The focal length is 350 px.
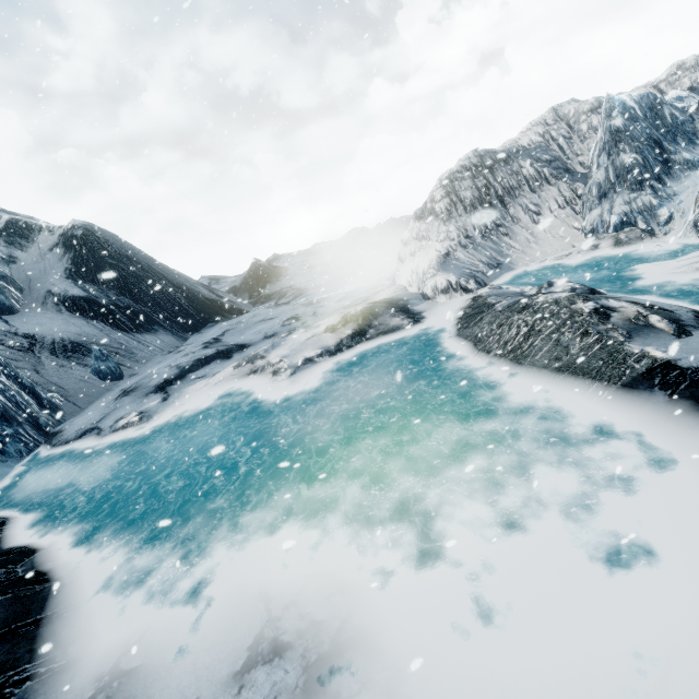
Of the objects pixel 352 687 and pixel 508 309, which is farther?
pixel 508 309

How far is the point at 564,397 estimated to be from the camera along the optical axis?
244 inches

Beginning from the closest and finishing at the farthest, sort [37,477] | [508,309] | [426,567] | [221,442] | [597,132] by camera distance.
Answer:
[426,567]
[508,309]
[221,442]
[37,477]
[597,132]

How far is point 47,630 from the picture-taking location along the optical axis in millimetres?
5066

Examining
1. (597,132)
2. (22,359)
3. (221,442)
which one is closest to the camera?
(221,442)

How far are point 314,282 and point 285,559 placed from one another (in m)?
29.2

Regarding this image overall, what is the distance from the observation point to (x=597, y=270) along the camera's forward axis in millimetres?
11688

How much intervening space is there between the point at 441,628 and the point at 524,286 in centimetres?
1085

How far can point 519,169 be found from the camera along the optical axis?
17.2 m

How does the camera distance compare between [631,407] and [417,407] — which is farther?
[417,407]

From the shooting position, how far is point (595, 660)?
120 inches

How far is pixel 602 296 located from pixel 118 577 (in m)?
11.2

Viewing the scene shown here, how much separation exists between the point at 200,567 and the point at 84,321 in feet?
71.1

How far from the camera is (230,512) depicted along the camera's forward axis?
21.6 feet

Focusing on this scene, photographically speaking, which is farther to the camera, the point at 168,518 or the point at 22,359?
the point at 22,359

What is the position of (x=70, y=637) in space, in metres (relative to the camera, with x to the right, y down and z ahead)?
(-3.93, 4.05, 4.92)

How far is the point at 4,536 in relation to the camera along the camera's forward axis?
8.07 metres

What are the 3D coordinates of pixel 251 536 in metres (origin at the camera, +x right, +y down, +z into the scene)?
(-1.60, 3.07, 5.72)

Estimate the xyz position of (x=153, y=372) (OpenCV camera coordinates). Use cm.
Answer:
(-968, 116, 1725)

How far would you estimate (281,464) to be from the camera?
752cm

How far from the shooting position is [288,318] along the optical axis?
64.7 ft

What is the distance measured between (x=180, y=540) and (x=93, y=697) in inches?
95.8

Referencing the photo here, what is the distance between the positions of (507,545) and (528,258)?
13391 millimetres
